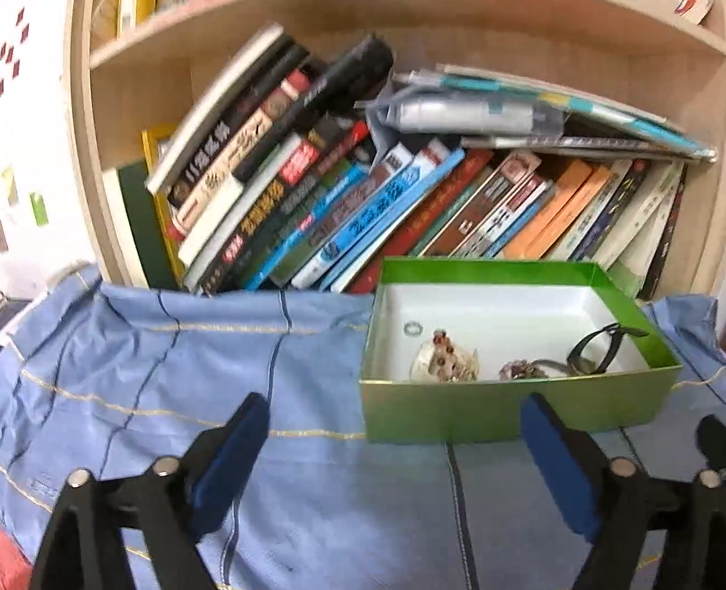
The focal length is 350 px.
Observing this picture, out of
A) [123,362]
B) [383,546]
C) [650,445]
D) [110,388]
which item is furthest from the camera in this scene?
[123,362]

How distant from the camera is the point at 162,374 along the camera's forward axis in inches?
14.10

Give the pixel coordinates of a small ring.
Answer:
[412, 328]

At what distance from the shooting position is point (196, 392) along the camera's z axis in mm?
334

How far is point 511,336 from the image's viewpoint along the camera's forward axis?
377 mm

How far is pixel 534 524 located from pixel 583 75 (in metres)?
0.612

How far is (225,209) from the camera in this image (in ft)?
1.225

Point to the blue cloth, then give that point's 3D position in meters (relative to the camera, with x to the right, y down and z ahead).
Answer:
[168, 371], at (-0.236, 0.089, 0.363)

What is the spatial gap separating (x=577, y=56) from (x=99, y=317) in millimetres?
813

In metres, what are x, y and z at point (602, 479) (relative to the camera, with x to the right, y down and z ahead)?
(0.056, 0.044, 0.059)

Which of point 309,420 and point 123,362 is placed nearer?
point 309,420

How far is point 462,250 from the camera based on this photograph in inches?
15.54

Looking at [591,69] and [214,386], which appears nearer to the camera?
[214,386]

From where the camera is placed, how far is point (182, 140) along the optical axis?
0.329 meters

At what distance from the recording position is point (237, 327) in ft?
1.395

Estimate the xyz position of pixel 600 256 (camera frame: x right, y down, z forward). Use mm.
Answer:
(301, -51, 365)

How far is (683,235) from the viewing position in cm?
31.5

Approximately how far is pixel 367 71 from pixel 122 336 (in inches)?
17.33

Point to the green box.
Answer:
(512, 413)

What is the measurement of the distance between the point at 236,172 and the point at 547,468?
38.6 centimetres

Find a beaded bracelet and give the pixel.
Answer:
(445, 359)
